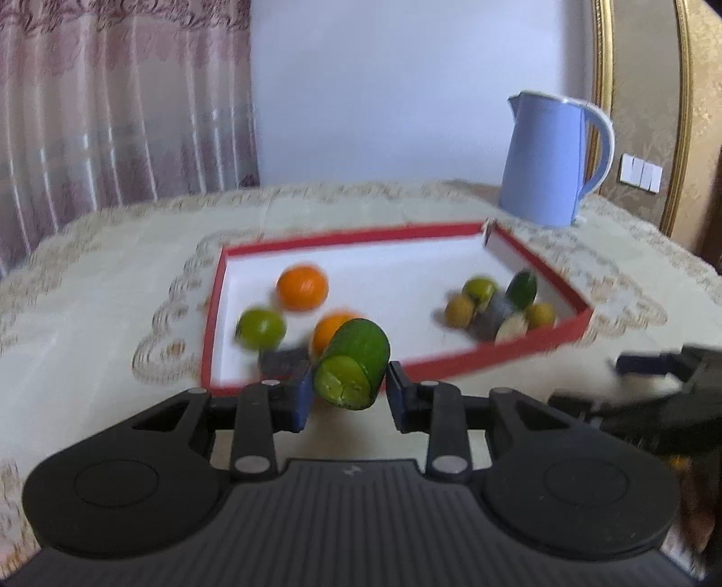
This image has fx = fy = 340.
**Question:** If the light blue kettle were used as a stand-in for the size of the green fruit seen at 261,327, would that underestimate or overestimate the size of the green fruit seen at 261,327?
**Answer:** Overestimate

**Question:** In the camera's view, should the gripper head left or right to get from the light blue kettle to the green fruit seen at 261,327?
**Answer:** Left

**Question:** If you cropped rows off the top of the photo one at a time, which of the green fruit seen at 261,327 or the light blue kettle would disappear first?
**Answer:** The light blue kettle

**Question:** Turn this picture upside down. Is the light blue kettle then on the right or left of the green fruit seen at 261,327?
**Answer:** Left

**Question:** Suppose we store range-from-camera for the green fruit seen at 261,327 and the light blue kettle. Which gets the minimum of the two ranges, the light blue kettle or the green fruit seen at 261,327?
**Answer:** The green fruit

**Question:** When packing a bag, which of the light blue kettle or the green fruit seen at 261,327 is the less bulky item to fit in?
**Answer:** The green fruit

